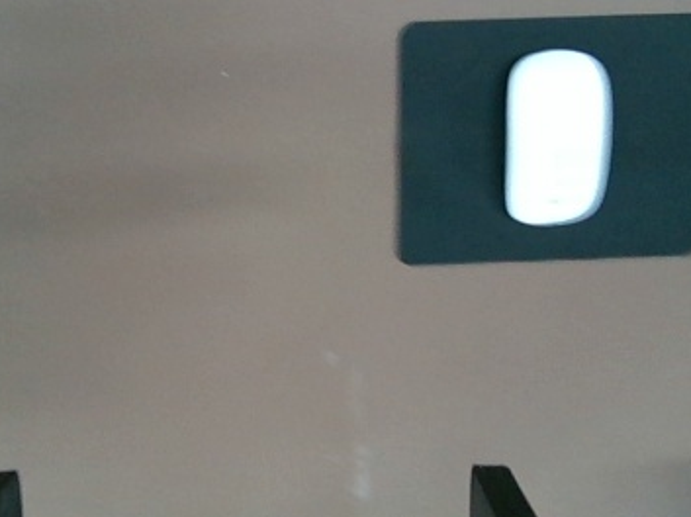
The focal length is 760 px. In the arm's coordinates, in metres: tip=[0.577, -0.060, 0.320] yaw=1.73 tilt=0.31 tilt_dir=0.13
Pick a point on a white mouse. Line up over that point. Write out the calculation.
White mouse: at (558, 98)
Spot straight below the gripper: (283, 90)
Error right in the picture ≈ 0.166 m
Error up in the picture ≈ -0.003 m
Picture right, in the arm's axes = (cos(yaw), sin(yaw)) = (cos(1.73), sin(1.73)) = (-0.159, 0.987)
Picture up, in the arm's axes = (-sin(yaw), cos(yaw)) = (-0.987, -0.159)
Move = error right * picture right + error up * picture up = 0.166 * (-0.159, 0.987) + (-0.003) * (-0.987, -0.159) = (-0.023, 0.164) m
New position = tip + move = (0.577, -0.060) + (-0.023, 0.164) = (0.554, 0.104) m
Distance to move = sqrt((-0.023)^2 + 0.164^2) = 0.166 m
Lined up before moving (within 0.02 m)? 0.166 >= 0.02, so no
